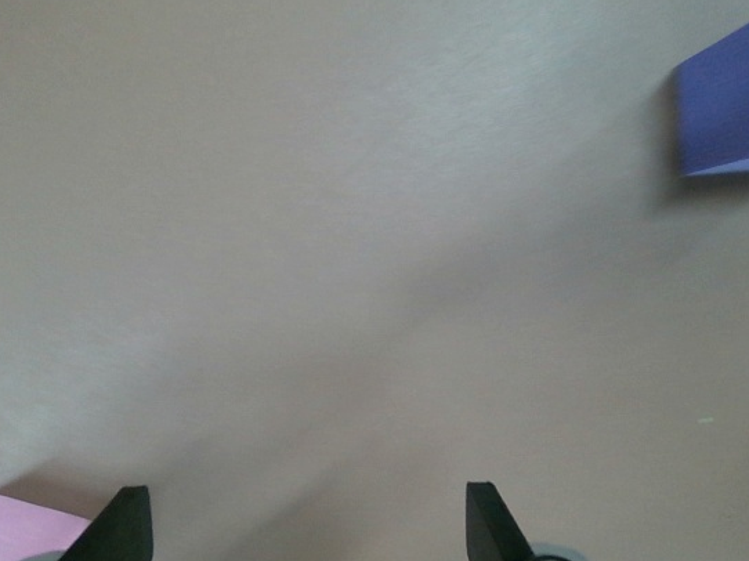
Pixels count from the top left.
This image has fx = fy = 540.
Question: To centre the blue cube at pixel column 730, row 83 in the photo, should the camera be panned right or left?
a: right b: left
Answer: a: right

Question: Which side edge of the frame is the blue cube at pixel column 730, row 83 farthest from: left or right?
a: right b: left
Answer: b: left

